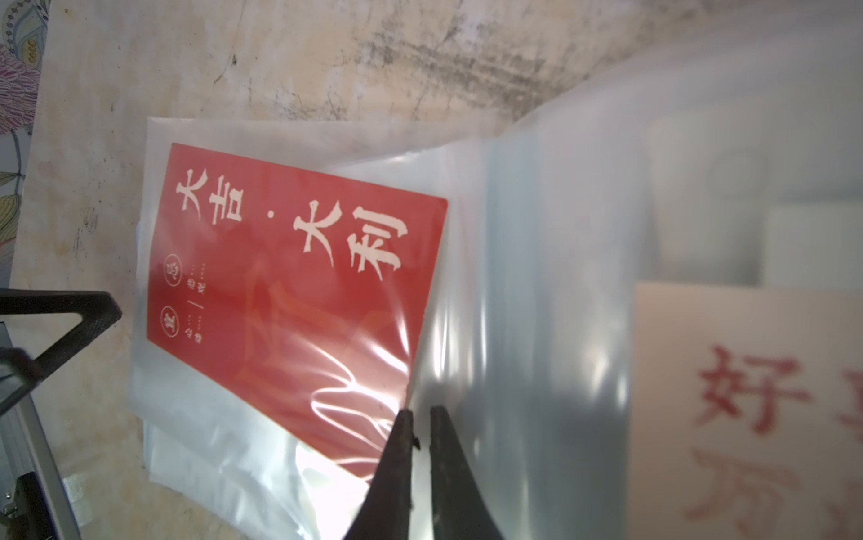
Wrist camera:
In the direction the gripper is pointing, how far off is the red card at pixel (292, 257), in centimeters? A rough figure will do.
4 centimeters
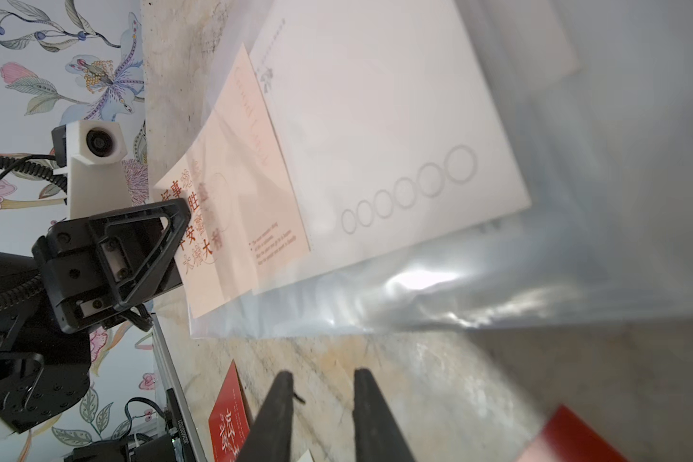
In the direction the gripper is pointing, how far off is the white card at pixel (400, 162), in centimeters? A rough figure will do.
3 centimeters
